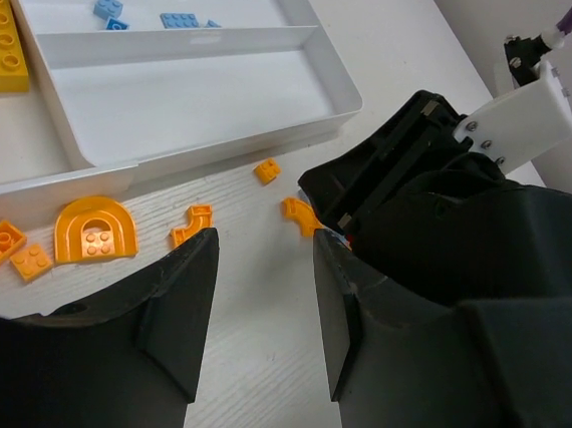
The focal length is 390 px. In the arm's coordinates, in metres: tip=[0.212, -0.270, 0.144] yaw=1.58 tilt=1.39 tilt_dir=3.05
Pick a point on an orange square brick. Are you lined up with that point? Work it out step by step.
Orange square brick: pixel (33, 263)
Where the gripper would land if lowered vertically: (173, 304)
Gap right in the image ≈ -0.085 m
Gap up in the image ≈ 0.013 m
Image right, in the arm's axes = (cos(yaw), sin(yaw)) = (cos(1.58), sin(1.58)) = (-0.009, 1.000)
Image up, in the arm's axes = (-sin(yaw), cos(yaw)) = (-1.000, -0.009)
Move = gap right * image right + gap up * image up = -0.085 * (-0.009, 1.000) + 0.013 * (-1.000, -0.009) = (-0.012, -0.085) m
Target = tip + move = (0.212, -0.270) + (-0.012, -0.085) = (0.200, -0.355) m
Distance to move = sqrt((-0.012)^2 + (-0.085)^2) = 0.086 m
Lined up (within 0.02 m)? 0.086 >= 0.02, so no
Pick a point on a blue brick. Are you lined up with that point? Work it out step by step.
Blue brick: pixel (106, 7)
Where the gripper would land if lowered vertically: (173, 304)
Gap right in the image ≈ -0.086 m
Gap up in the image ≈ 0.215 m
Image right, in the arm's axes = (cos(yaw), sin(yaw)) = (cos(1.58), sin(1.58)) = (-0.009, 1.000)
Image up, in the arm's axes = (-sin(yaw), cos(yaw)) = (-1.000, -0.009)
Move = gap right * image right + gap up * image up = -0.086 * (-0.009, 1.000) + 0.215 * (-1.000, -0.009) = (-0.214, -0.088) m
Target = tip + move = (0.212, -0.270) + (-0.214, -0.088) = (-0.002, -0.358) m
Distance to move = sqrt((-0.214)^2 + (-0.088)^2) = 0.231 m
Lined up (within 0.02 m)? 0.231 >= 0.02, so no
